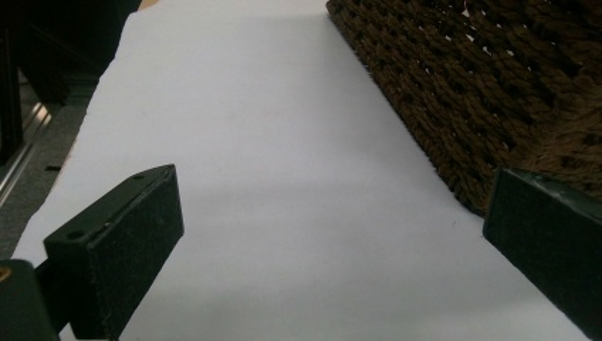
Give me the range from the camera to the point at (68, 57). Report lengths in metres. about 1.258 metres
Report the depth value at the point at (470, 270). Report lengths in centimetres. about 14.7 centimetres
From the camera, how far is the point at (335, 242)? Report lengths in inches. about 6.1 inches
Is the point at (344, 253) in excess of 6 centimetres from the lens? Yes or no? yes
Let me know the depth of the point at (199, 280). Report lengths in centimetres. about 13.7 centimetres
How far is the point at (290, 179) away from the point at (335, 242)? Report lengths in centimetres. about 4.6 centimetres
